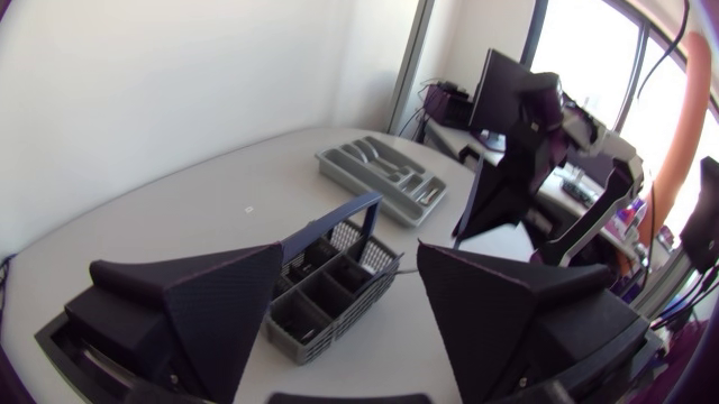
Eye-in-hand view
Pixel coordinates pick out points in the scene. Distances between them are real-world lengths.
the spot at pixel (284, 52) distance from the spot at pixel (229, 296): 85.0 cm
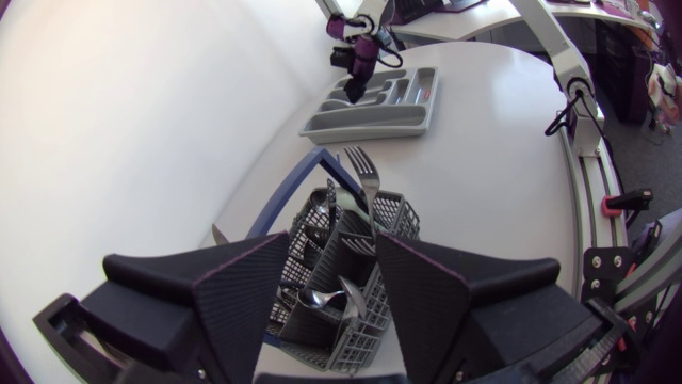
the spot at pixel (164, 37) distance from the spot at pixel (291, 269): 77.9 cm
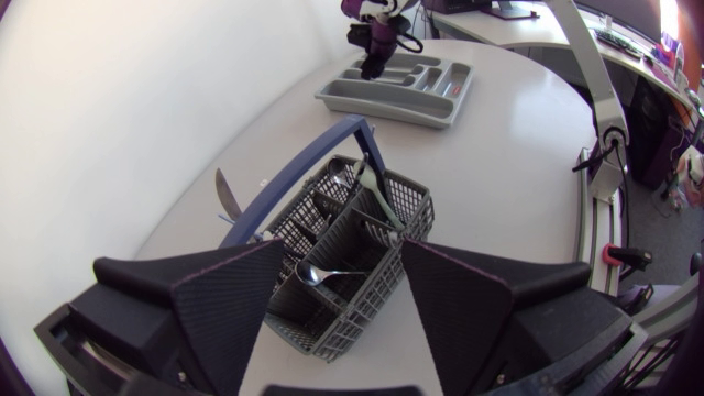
the spot at pixel (133, 169) distance from the spot at pixel (364, 332): 67.3 cm
